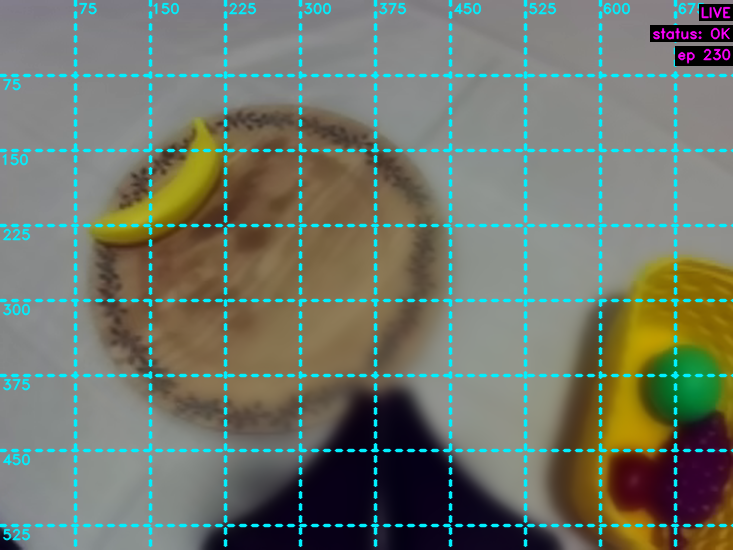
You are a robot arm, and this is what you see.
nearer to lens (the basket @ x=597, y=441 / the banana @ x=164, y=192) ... basket
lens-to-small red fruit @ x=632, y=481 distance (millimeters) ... 362
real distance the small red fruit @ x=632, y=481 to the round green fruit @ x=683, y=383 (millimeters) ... 87
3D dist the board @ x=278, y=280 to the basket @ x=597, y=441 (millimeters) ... 277
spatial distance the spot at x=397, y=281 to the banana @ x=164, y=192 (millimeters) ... 211
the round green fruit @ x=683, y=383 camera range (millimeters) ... 384
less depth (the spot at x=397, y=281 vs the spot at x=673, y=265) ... spot at x=673, y=265
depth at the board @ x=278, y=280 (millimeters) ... 466
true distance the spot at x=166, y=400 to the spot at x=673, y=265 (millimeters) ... 392
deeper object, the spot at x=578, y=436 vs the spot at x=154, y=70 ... spot at x=154, y=70
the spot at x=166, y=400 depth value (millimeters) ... 411
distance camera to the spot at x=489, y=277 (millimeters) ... 477
